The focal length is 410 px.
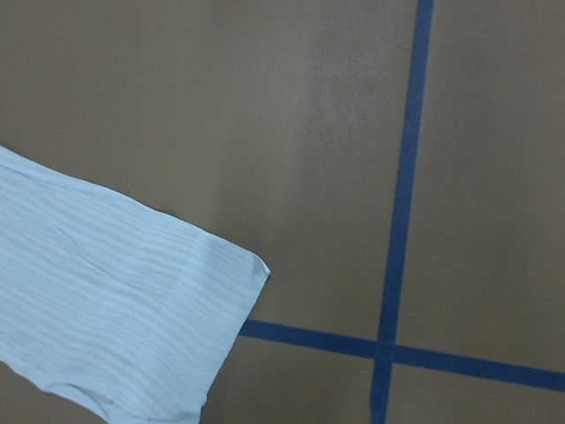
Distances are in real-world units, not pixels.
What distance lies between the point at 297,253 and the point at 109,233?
0.116 metres

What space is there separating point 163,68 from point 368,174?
15.0 cm

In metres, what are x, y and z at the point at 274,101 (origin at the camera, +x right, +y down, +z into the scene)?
(-0.005, -0.069, 0.257)

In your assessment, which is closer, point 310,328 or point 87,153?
point 310,328

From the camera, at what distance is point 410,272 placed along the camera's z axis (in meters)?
0.234

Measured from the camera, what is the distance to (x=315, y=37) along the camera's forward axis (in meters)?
0.262

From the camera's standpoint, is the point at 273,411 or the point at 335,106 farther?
the point at 335,106

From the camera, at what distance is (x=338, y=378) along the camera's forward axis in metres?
0.228

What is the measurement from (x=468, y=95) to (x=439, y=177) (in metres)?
0.054

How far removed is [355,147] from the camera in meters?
0.248

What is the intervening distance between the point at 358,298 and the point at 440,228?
0.062 meters

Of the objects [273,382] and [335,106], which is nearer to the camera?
[273,382]

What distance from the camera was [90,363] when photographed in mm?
240

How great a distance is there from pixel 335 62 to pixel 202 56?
8.7cm

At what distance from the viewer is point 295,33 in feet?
0.865

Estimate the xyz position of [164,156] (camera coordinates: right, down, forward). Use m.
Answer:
(-0.075, -0.034, 0.258)

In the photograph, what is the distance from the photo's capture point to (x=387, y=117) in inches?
9.80

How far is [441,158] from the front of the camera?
24.2 centimetres

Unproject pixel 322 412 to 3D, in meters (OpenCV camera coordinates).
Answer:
(0.022, 0.111, 0.226)

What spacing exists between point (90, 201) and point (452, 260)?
222 millimetres

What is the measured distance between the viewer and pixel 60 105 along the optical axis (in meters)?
0.270
